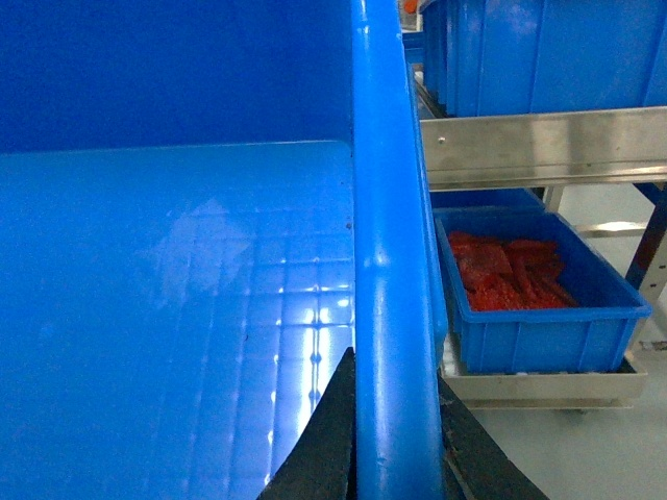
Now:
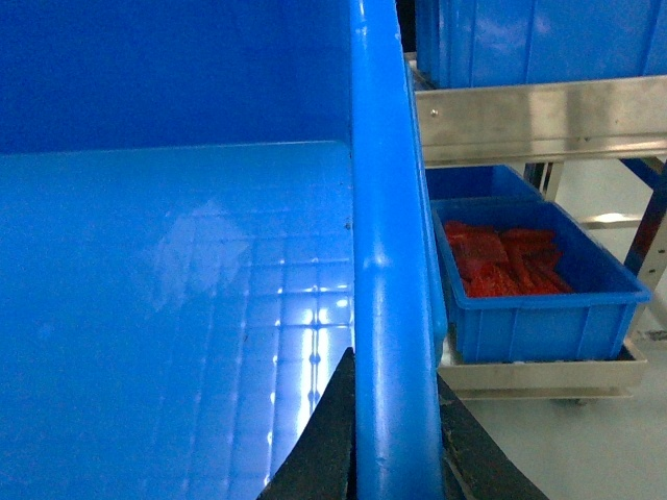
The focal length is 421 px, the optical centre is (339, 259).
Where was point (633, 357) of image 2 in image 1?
[633, 370]
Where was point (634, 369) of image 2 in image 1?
[634, 381]
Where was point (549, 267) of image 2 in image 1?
[552, 278]
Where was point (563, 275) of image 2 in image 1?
[565, 286]
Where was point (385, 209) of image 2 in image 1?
moved
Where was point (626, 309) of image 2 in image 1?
[627, 324]
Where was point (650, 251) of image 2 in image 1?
[651, 266]
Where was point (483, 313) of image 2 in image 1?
[487, 326]
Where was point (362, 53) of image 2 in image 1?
moved
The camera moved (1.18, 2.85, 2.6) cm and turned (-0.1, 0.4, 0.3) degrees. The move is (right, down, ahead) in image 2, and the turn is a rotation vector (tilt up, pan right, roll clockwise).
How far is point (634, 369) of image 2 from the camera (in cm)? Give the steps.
Match in image 1: (634, 381)
Lens distortion: small
Without the rotation = (634, 381) rotated by (0.1, -0.4, -0.3) degrees = (630, 378)
Disparity in y = 378 - 369 = 9 px, too small to triangulate
Depth by eye ≈ 94.7 cm
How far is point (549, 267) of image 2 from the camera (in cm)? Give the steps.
Match in image 1: (552, 278)
Lens distortion: small
Without the rotation = (552, 278) rotated by (0.1, -0.4, -0.3) degrees = (548, 276)
Disparity in y = 276 - 267 = 9 px, too small to triangulate
Depth by eye ≈ 118.4 cm
